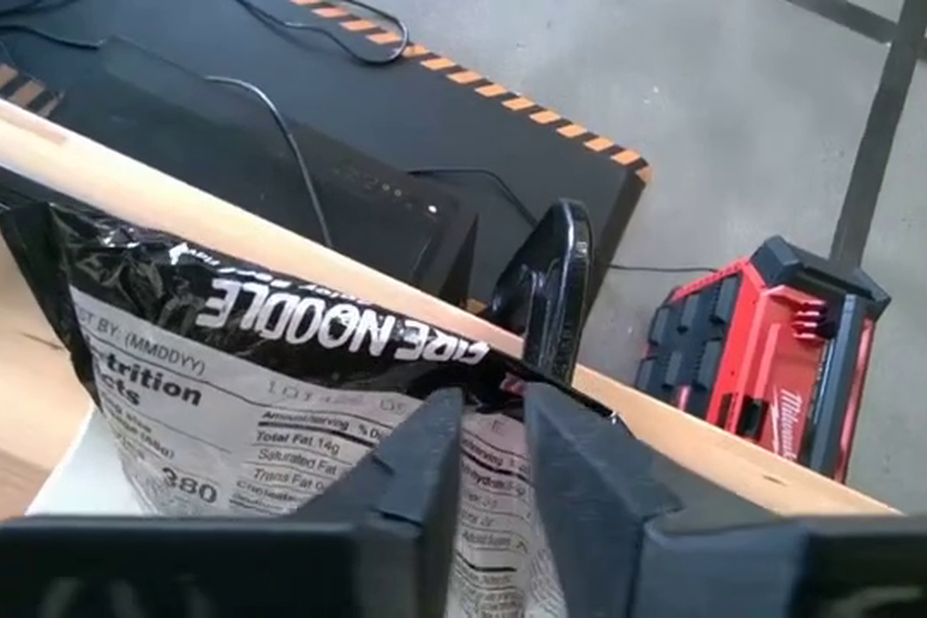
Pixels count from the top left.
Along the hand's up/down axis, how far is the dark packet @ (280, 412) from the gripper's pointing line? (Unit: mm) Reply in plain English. In the gripper's frame, the dark packet @ (280, 412) sits relative to its pointing line, up or down, at 5 millimetres down.
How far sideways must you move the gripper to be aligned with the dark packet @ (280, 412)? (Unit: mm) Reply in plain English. The left-right offset of the dark packet @ (280, 412) with respect to the end effector is 45 millimetres to the left.
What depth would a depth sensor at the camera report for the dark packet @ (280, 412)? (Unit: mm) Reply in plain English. The depth of the dark packet @ (280, 412) is 116 millimetres.
